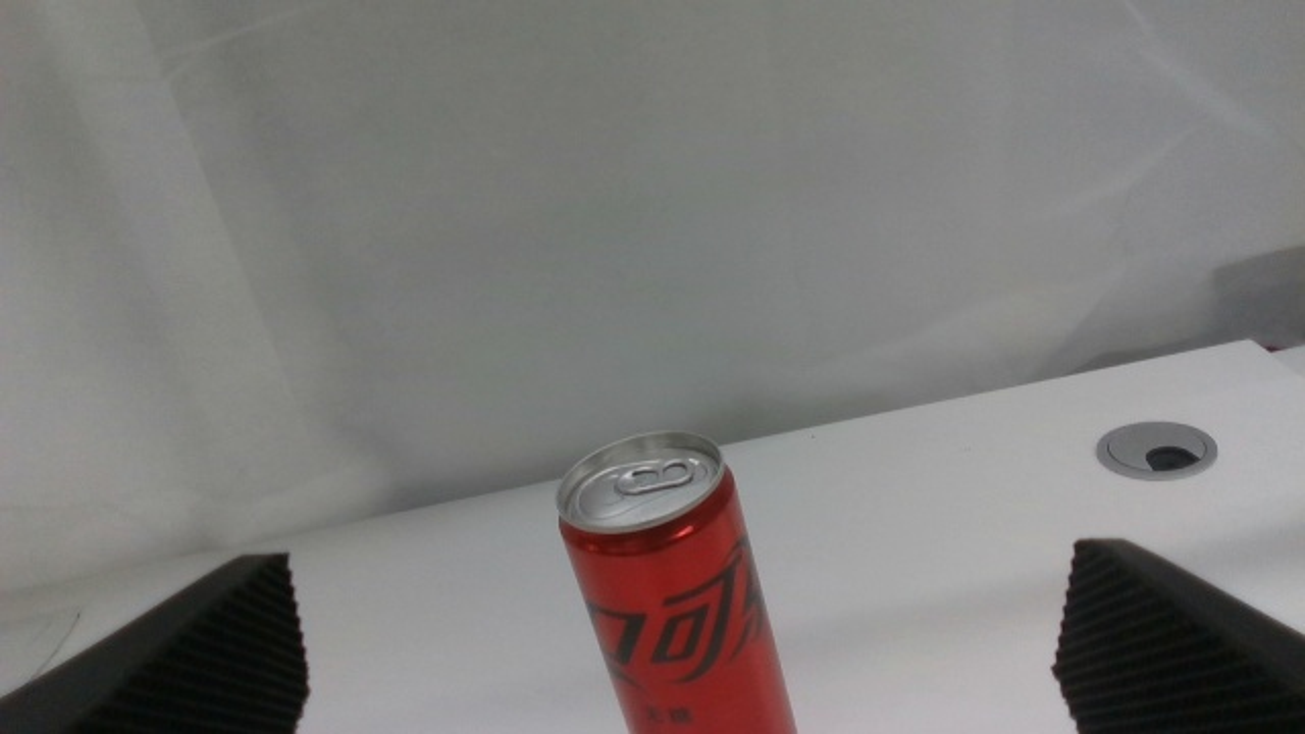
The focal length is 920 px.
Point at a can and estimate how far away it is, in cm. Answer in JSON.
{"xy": [649, 512], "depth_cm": 26.3}
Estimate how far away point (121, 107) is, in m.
0.529
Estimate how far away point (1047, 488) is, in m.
0.481
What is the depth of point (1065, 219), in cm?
58.7
